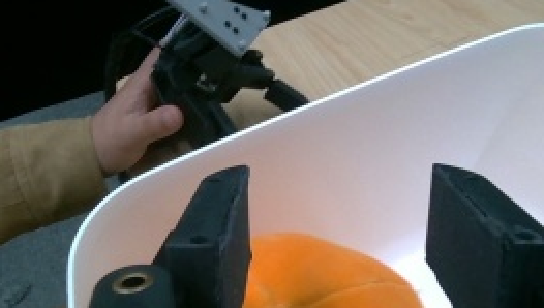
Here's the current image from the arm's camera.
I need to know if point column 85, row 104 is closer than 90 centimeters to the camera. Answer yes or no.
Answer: no
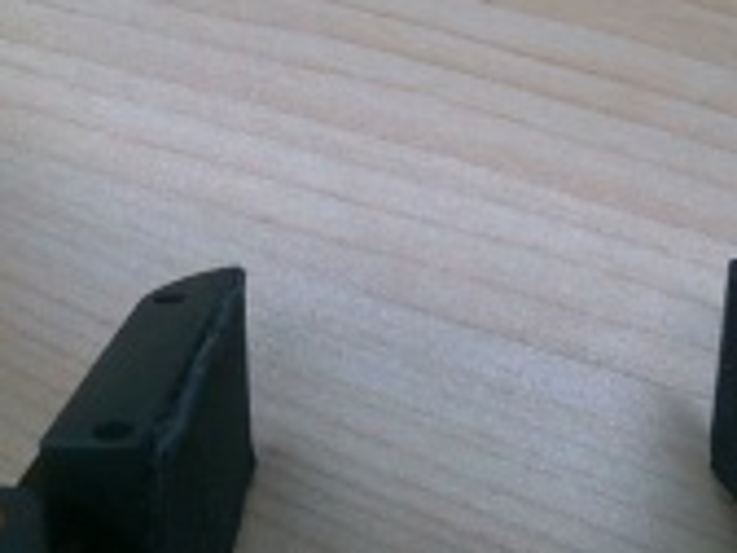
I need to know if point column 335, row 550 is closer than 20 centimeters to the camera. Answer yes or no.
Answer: yes
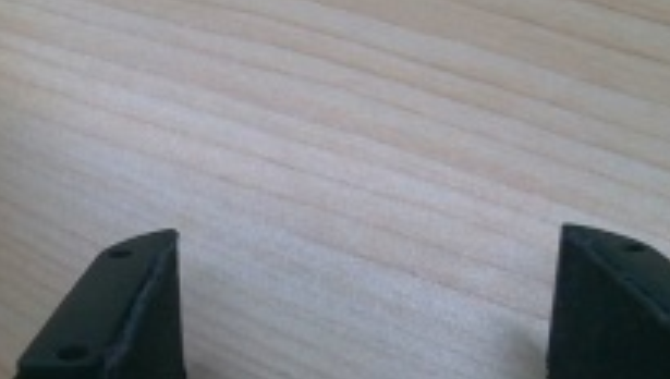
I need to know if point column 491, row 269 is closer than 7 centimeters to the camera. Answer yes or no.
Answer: no
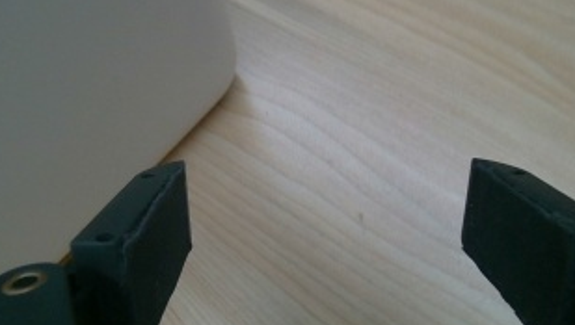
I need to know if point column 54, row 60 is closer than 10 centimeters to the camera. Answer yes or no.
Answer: no
